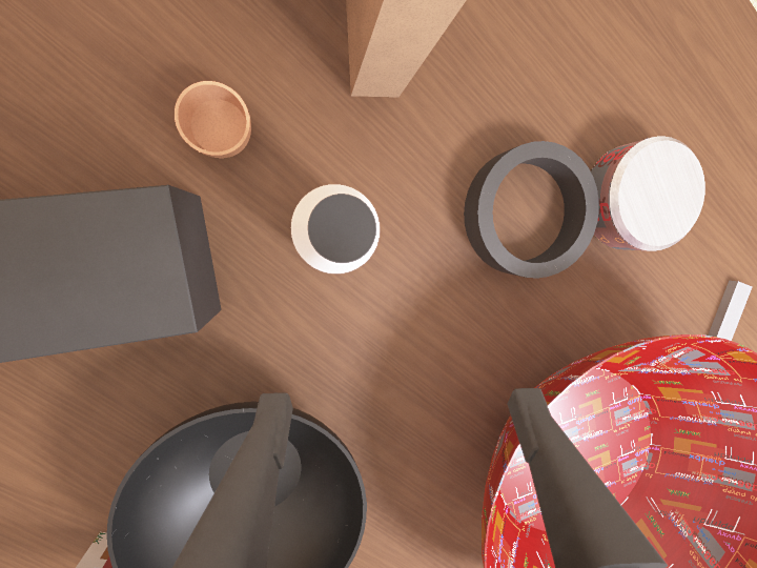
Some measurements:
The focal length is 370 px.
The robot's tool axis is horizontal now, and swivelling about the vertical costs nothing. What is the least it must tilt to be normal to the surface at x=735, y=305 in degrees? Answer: 89 deg
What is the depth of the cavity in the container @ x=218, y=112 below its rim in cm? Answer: 1.9 cm
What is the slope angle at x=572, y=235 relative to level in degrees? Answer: 89 deg
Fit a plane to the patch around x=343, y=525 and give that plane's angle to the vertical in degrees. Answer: 28 deg
